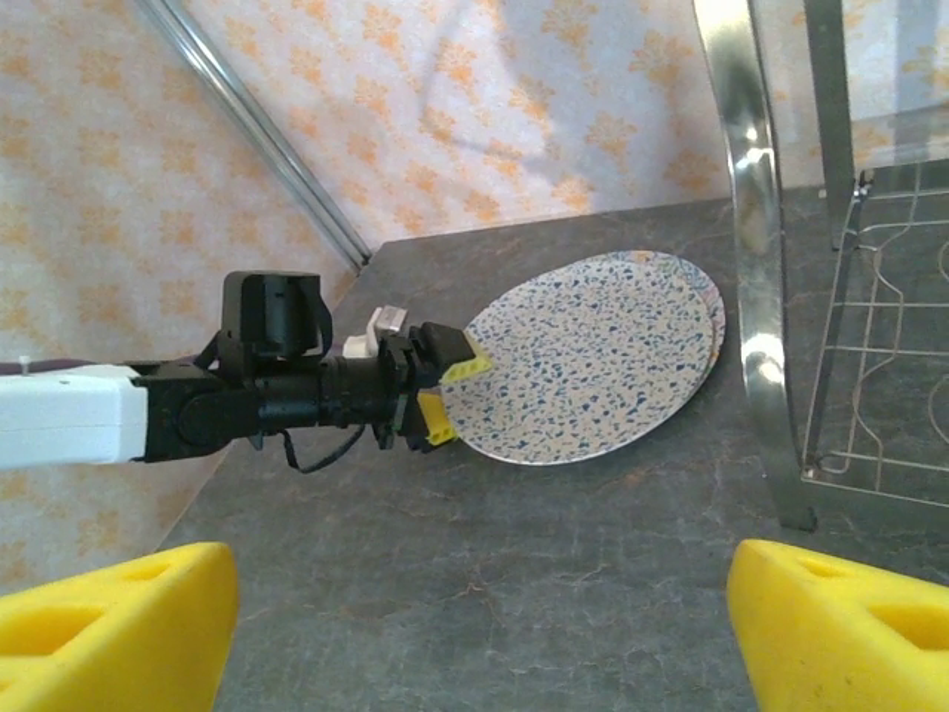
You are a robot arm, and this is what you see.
Query: How far off is the dish rack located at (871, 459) from the hand's fingertips? Round it. Spell it out.
Result: thirty-seven centimetres
